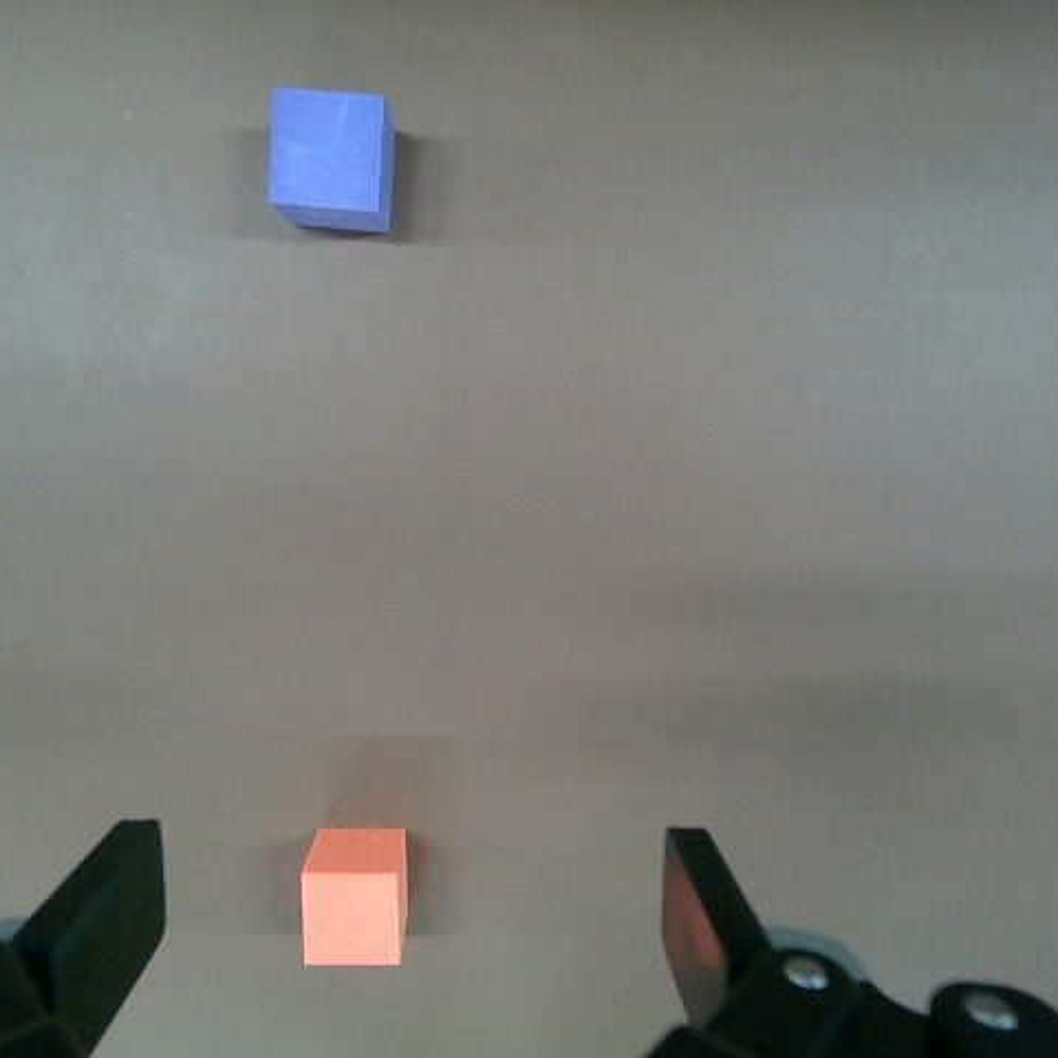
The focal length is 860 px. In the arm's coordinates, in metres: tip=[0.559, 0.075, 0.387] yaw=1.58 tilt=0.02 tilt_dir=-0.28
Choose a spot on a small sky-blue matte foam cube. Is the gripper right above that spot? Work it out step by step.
Small sky-blue matte foam cube: at (331, 137)
Where the gripper would land: (457, 545)
Gap right in the picture ~ -0.063 m
Gap up in the picture ~ 0.233 m
Picture right, in the arm's axes = (cos(yaw), sin(yaw)) = (cos(1.58), sin(1.58)) = (-0.009, 1.000)
Picture up, in the arm's axes = (-sin(yaw), cos(yaw)) = (-1.000, -0.009)
Move = gap right * picture right + gap up * picture up = -0.063 * (-0.009, 1.000) + 0.233 * (-1.000, -0.009) = (-0.232, -0.065) m
Target = tip + move = (0.559, 0.075) + (-0.232, -0.065) = (0.327, 0.010) m
Distance to move = sqrt((-0.232)**2 + (-0.065)**2) = 0.241 m
Lined up (within 0.02 m)? 0.241 >= 0.02, so no
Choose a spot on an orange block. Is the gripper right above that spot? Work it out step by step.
Orange block: at (355, 865)
Where the gripper would land: (457, 545)
Gap right in the picture ~ -0.066 m
Gap up in the picture ~ -0.198 m
Picture right, in the arm's axes = (cos(yaw), sin(yaw)) = (cos(1.58), sin(1.58)) = (-0.009, 1.000)
Picture up, in the arm's axes = (-sin(yaw), cos(yaw)) = (-1.000, -0.009)
Move = gap right * picture right + gap up * picture up = -0.066 * (-0.009, 1.000) + (-0.198) * (-1.000, -0.009) = (0.199, -0.064) m
Target = tip + move = (0.559, 0.075) + (0.199, -0.064) = (0.758, 0.011) m
Distance to move = sqrt(0.199**2 + (-0.064)**2) = 0.209 m
Lined up (within 0.02 m)? 0.209 >= 0.02, so no
